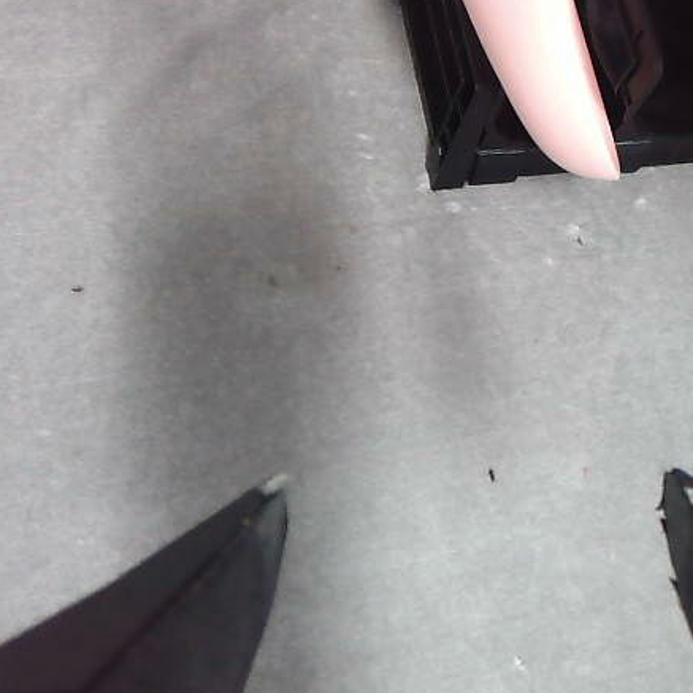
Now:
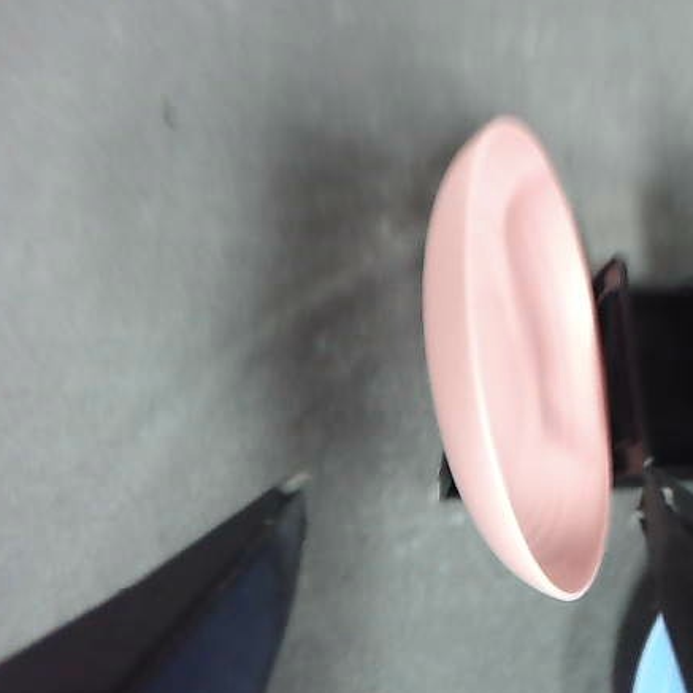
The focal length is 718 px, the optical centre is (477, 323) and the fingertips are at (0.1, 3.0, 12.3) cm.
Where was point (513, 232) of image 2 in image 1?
out of view
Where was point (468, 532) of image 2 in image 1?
[467, 220]
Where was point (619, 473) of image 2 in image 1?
[620, 127]
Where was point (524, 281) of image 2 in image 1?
out of view
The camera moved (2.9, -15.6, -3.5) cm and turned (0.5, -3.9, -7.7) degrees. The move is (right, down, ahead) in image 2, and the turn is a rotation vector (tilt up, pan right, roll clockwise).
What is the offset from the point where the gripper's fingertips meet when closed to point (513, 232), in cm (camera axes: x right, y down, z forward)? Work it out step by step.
Match in image 1: out of view, so can't triangulate
Depth ≈ 37.2 cm
Right of the camera = (x - centre x) × depth / focal length = (513 - 477) × 37.2 / 718 = 1.9 cm
Down from the camera = (y - centre y) × depth / focal length = (232 - 323) × 37.2 / 718 = -4.7 cm
Offset = (right, down, depth) - fingertips = (1.9, -4.7, 37.2) - (0.1, 3.0, 12.3) = (1.8, -7.7, 24.9) cm
Is that point where the fingertips would close? no
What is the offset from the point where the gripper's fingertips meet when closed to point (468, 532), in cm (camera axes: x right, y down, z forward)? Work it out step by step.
Match in image 1: (467, 220)
Lens distortion: small
Corrected for the turn = (467, 220) rotated by (-0.5, 3.9, 7.7) degrees = (529, 229)
Parallax in y = 229 - 532 = -303 px
Pixels from centre = 229 - 323 = -94 px
Depth = (focal length × move down - pixels from centre × move ahead) / parallax = (718 × (-15.6) - (-94) × (-3.5)) / (-303) = (-11200.8 - 329) / (-303) = -11529.8 / (-303) = 38.1 cm
Right of the camera = (x - centre x) × depth / focal length = (468 - 477) × 38.1 / 718 = -0.5 cm
Down from the camera = (y - centre y) × depth / focal length = (532 - 323) × 38.1 / 718 = 11.1 cm
Offset = (right, down, depth) - fingertips = (-0.5, 11.1, 38.1) - (0.1, 3.0, 12.3) = (-0.6, 8.1, 25.8) cm
Is that point where the fingertips would close? no
